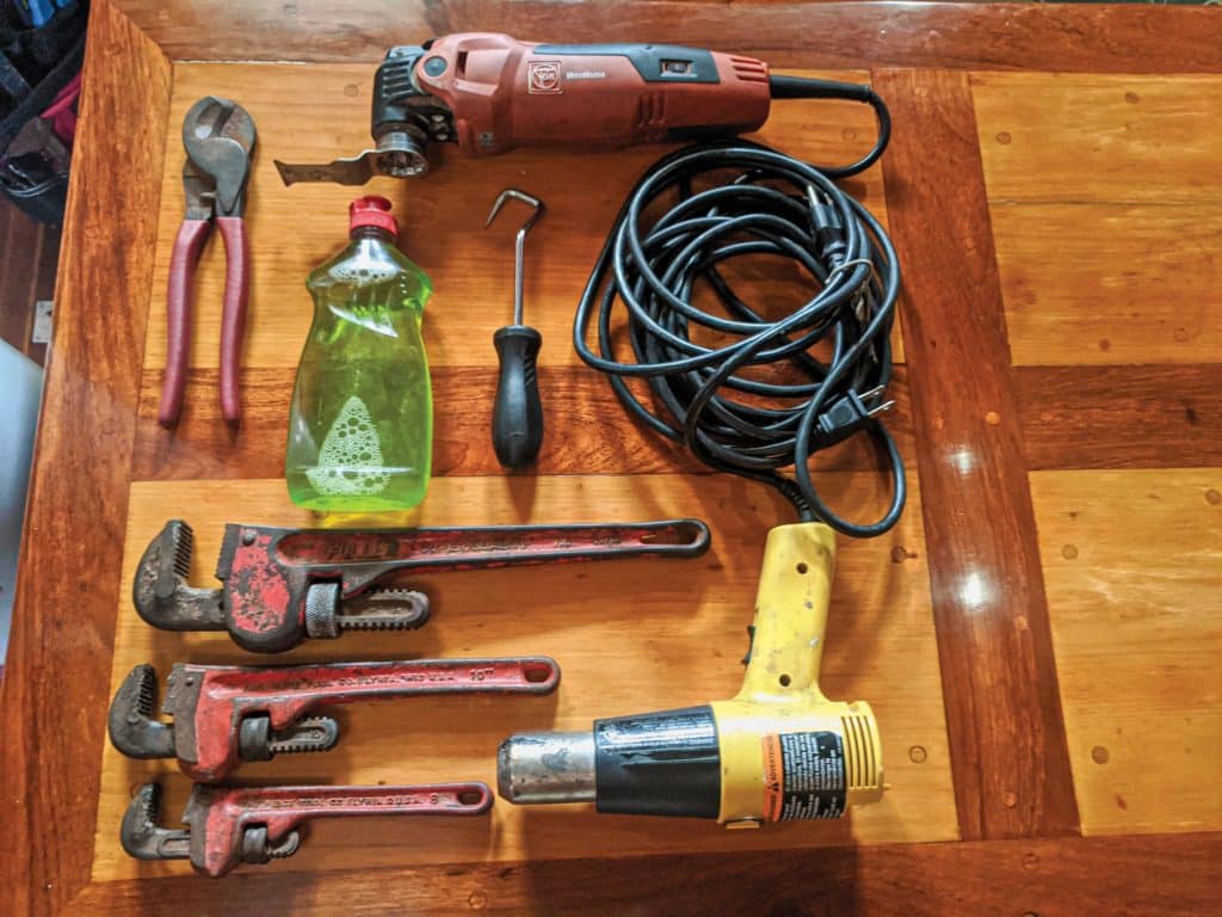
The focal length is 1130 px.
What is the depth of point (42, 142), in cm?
89.3
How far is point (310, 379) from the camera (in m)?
0.701
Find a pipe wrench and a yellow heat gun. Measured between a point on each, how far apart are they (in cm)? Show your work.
Pipe wrench: pixel (357, 573), depth ~ 66.2 cm
Yellow heat gun: pixel (732, 734), depth ~ 61.3 cm
Difference in the image plane ~ 22.9 cm
Depth difference = 66.2 - 61.3 = 4.9 cm
Total distance = sqrt(difference in the image plane**2 + depth difference**2) = sqrt(22.9**2 + 4.9**2) = 23.4 cm
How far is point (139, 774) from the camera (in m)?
0.646
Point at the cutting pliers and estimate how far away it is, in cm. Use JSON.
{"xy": [207, 205], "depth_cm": 73.2}
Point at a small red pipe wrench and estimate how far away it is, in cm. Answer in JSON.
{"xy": [272, 818], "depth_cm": 62.7}
